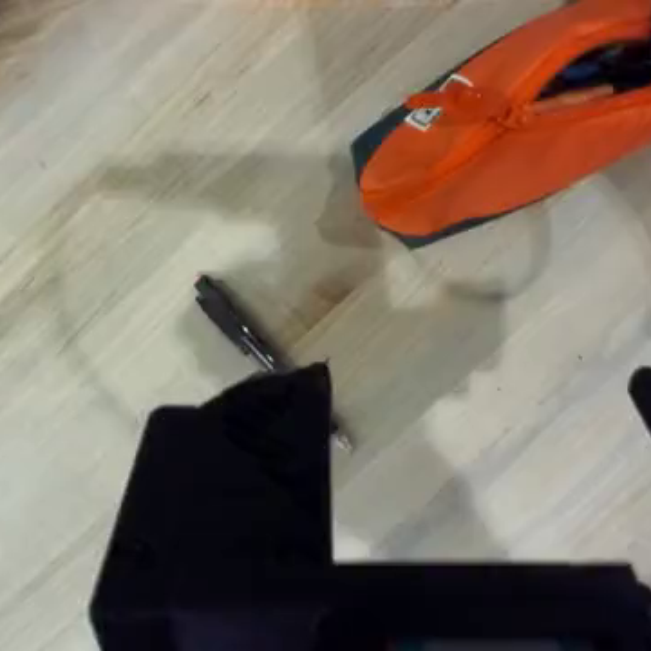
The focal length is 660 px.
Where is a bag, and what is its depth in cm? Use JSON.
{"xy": [594, 111], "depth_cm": 32.3}
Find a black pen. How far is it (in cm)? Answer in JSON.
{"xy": [232, 319], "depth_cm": 40.1}
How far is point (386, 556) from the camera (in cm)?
44.2
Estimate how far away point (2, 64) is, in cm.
37.8
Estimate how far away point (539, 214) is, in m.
0.424
